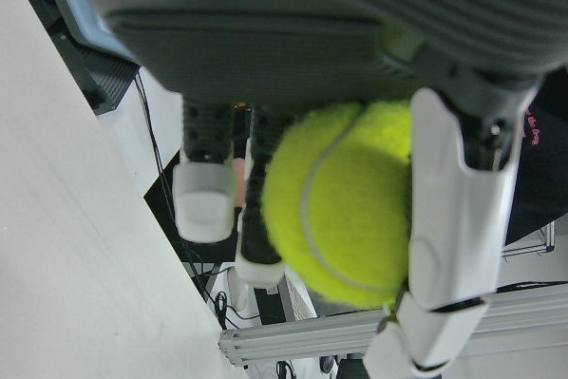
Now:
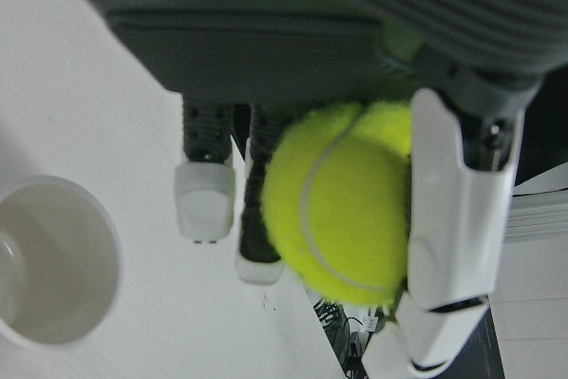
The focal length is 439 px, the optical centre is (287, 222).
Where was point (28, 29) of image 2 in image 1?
out of view
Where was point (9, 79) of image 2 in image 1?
out of view
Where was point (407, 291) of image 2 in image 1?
on the gripper
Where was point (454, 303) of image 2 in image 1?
on the gripper
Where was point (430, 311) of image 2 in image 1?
on the gripper
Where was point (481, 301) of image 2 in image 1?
on the gripper
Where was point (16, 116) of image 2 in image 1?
out of view
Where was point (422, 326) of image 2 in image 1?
on the gripper
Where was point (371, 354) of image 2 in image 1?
on the gripper
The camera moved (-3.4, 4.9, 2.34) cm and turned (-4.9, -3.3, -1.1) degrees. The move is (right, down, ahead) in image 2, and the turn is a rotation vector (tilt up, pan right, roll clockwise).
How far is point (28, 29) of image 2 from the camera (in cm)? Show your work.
In image 1: out of view, so can't triangulate
Estimated depth ~ 33.9 cm
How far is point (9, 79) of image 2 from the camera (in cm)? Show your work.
In image 1: out of view, so can't triangulate
Estimated depth ~ 32.0 cm
